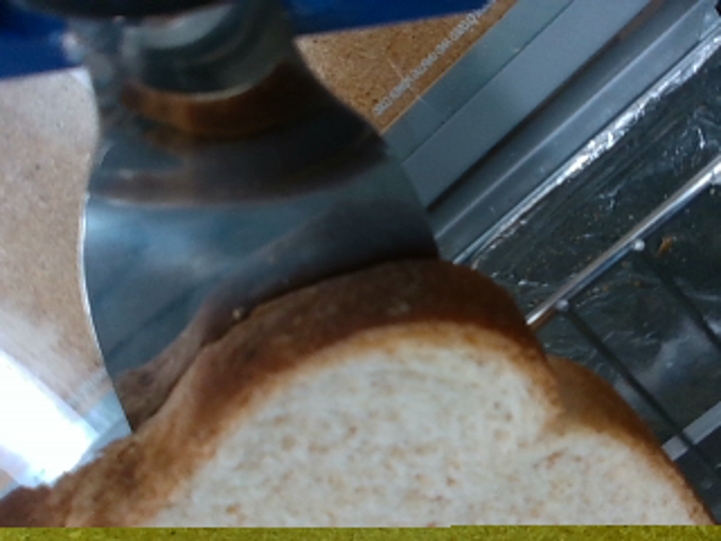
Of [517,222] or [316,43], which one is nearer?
[517,222]

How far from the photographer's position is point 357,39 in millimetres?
236

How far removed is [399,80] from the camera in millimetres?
244

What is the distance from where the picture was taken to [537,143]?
0.174 meters

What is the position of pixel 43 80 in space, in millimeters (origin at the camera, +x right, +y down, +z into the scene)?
(-108, -62, 229)

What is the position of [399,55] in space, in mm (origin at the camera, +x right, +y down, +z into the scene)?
(10, -74, 240)

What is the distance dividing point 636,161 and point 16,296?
0.724ft

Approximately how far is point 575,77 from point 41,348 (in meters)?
0.219

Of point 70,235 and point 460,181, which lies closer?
point 460,181

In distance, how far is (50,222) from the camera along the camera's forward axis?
0.250 m

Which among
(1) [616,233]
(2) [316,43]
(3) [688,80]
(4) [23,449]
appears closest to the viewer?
(3) [688,80]

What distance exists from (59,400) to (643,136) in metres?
0.238

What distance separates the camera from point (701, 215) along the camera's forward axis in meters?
0.203

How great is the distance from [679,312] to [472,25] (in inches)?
4.20

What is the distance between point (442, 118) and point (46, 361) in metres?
0.189

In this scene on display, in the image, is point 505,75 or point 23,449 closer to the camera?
point 505,75

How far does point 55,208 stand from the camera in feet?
0.813

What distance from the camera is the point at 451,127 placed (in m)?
0.181

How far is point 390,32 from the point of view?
236mm

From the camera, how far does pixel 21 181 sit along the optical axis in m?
0.242

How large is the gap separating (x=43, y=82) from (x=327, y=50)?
0.309 ft

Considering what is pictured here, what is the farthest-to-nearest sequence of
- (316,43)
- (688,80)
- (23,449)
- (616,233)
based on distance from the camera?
1. (23,449)
2. (316,43)
3. (616,233)
4. (688,80)

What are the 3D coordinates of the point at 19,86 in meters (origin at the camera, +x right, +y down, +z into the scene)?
(-0.116, -0.059, 0.228)
